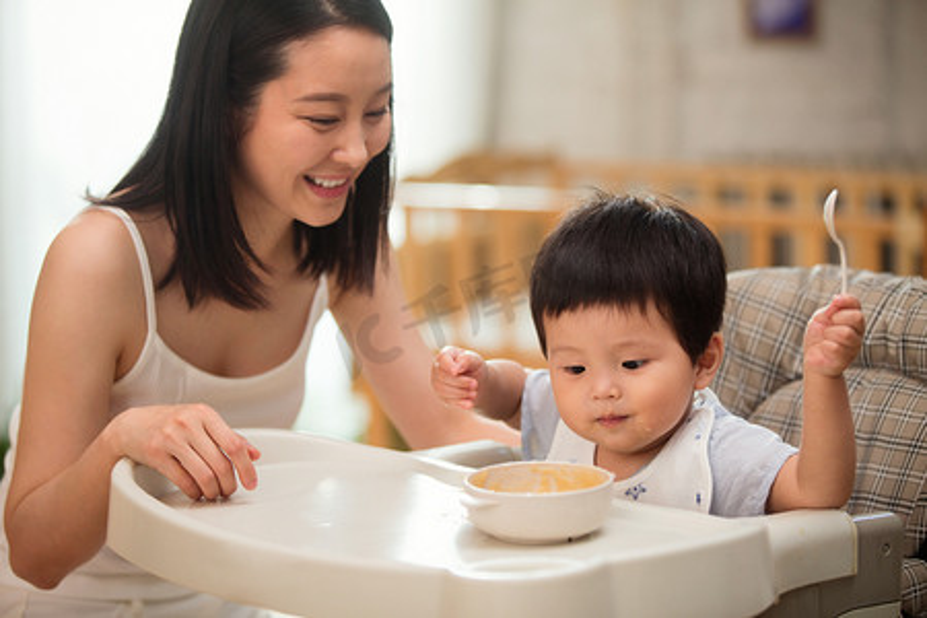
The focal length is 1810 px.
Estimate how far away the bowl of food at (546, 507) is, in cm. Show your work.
Edge pixels: (461, 502), (611, 502)
Actual span ≈ 10.1 cm
Apparent span = 611 − 461 = 150 px
Depth = focal length × actual span ÷ apparent span = 1810 × 10.1 ÷ 150 = 121.9 cm
